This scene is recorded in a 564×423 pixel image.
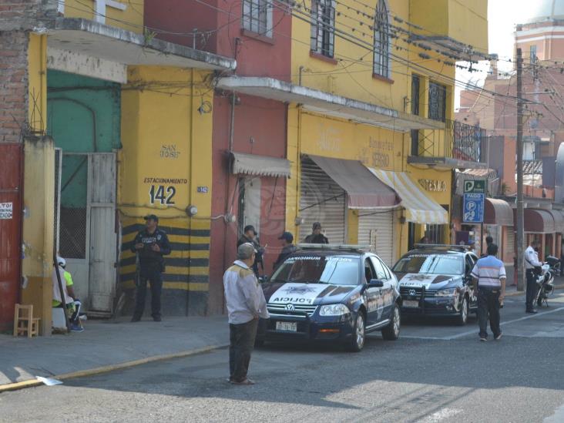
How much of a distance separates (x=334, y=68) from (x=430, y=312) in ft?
25.3

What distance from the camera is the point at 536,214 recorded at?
143 feet

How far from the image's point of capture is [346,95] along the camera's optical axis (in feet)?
82.6

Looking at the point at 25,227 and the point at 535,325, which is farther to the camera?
the point at 535,325

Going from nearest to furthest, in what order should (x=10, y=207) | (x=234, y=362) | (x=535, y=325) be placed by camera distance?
(x=234, y=362) → (x=10, y=207) → (x=535, y=325)

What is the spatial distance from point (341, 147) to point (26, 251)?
12.3 meters

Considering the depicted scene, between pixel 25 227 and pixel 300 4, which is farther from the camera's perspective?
pixel 300 4

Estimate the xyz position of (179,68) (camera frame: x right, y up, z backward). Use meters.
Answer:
(-2.00, 2.77, -18.94)

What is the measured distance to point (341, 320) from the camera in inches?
570

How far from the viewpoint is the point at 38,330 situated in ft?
48.2

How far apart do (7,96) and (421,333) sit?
29.0 feet

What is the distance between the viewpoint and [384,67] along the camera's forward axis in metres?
28.1

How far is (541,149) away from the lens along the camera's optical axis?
7538 cm

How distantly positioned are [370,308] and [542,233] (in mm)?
31355

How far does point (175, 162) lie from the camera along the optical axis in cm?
1908

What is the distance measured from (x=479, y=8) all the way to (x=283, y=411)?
80.8 feet

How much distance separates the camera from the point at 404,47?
2962cm

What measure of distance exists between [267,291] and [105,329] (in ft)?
9.84

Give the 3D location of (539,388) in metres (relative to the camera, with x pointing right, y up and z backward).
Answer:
(3.06, -2.10, -11.55)

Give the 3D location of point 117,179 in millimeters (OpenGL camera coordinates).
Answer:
(-3172, 609, -18781)

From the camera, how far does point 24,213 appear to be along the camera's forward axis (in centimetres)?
1475

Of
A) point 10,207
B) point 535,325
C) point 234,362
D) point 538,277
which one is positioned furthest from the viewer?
point 538,277
